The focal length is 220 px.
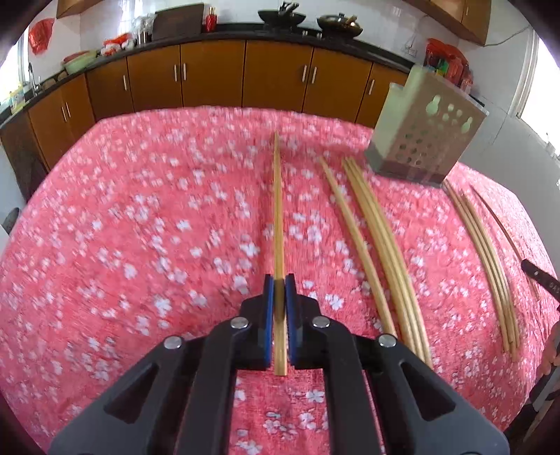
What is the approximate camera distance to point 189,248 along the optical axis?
0.147 meters

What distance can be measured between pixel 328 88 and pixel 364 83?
0.827 ft

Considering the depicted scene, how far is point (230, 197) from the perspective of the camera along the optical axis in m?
0.184

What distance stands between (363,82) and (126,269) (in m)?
1.485

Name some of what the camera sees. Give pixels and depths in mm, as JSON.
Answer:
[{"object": "chopstick holder", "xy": [427, 140], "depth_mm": 195}, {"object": "pink tablecloth", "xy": [140, 228], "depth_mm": 151}]

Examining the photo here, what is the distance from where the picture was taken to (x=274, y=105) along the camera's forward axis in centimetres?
120.0

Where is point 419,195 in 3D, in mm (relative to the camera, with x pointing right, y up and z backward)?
(180, 43, -233)

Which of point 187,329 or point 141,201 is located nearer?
point 187,329

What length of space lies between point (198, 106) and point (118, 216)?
1307 millimetres

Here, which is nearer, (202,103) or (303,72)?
(303,72)

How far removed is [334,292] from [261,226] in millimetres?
74

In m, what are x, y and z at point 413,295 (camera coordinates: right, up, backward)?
(0.106, -0.052, -0.139)

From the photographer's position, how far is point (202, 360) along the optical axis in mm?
56

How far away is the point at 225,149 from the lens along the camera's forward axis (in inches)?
9.06

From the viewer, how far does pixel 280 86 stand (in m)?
1.098

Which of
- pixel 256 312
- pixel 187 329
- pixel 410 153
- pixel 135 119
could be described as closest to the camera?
pixel 256 312

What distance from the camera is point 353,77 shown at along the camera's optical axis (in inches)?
40.74

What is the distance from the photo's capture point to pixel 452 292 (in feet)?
0.485
